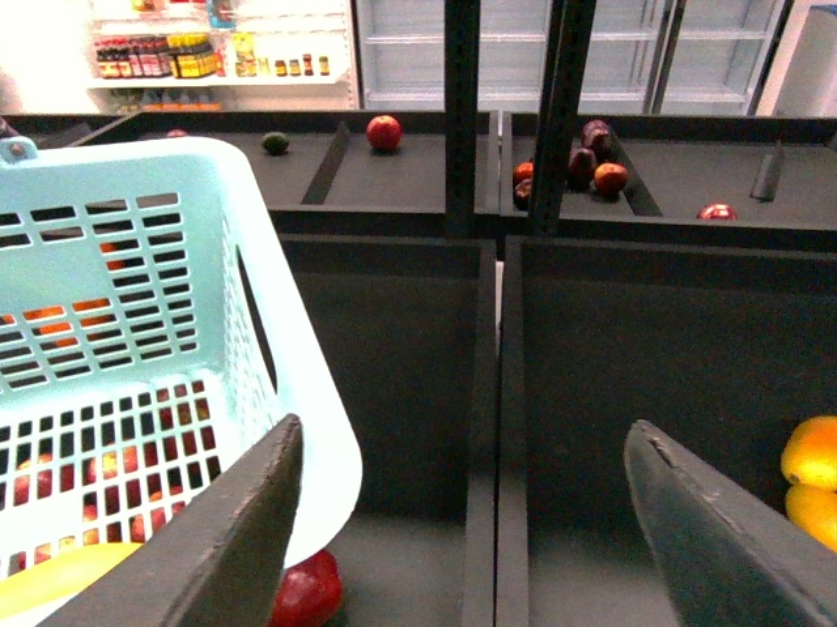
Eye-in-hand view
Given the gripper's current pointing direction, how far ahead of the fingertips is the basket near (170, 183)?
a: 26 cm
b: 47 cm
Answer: a: 26 cm
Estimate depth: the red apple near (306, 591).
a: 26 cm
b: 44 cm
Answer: b: 44 cm
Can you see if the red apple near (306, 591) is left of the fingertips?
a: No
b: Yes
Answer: b: Yes
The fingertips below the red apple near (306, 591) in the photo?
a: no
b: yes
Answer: a: no
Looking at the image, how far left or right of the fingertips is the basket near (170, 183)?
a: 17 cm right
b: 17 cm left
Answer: b: 17 cm left
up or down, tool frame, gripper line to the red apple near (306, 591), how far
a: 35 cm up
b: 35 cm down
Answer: b: 35 cm down
